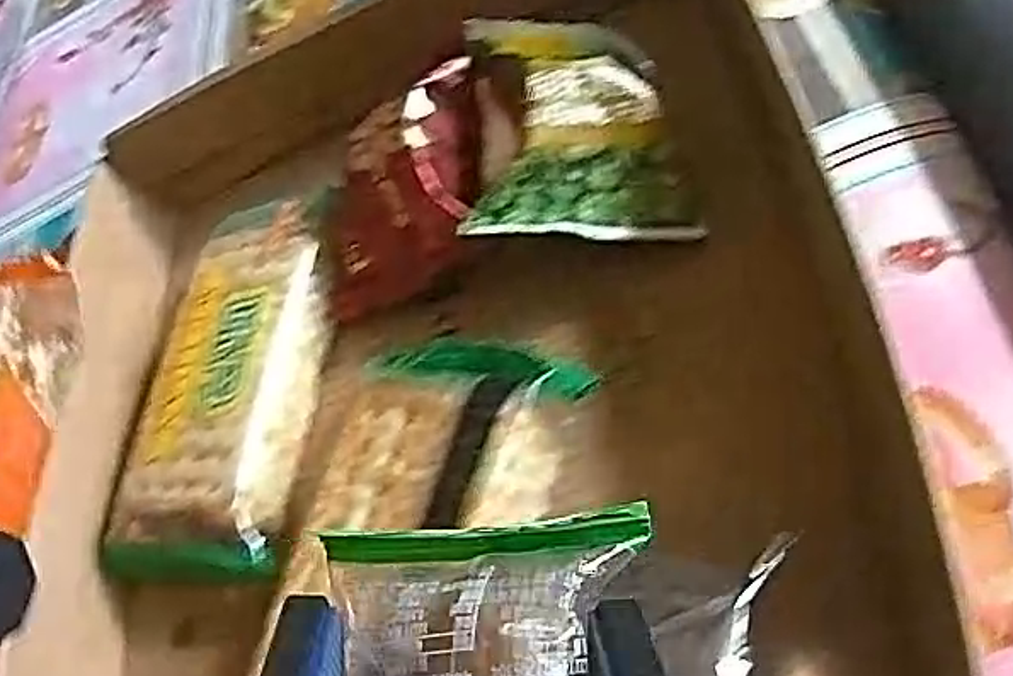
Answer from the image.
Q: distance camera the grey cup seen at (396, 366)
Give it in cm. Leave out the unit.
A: No grey cup in this image
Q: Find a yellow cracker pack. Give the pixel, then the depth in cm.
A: (222, 416), 25.3 cm
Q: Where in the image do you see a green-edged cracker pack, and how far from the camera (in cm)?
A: (426, 433), 21.6 cm
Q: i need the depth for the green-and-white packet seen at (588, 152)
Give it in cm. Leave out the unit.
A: 23.5
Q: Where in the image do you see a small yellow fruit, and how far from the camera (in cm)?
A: Not in this picture
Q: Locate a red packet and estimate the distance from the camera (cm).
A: (400, 186), 24.9 cm
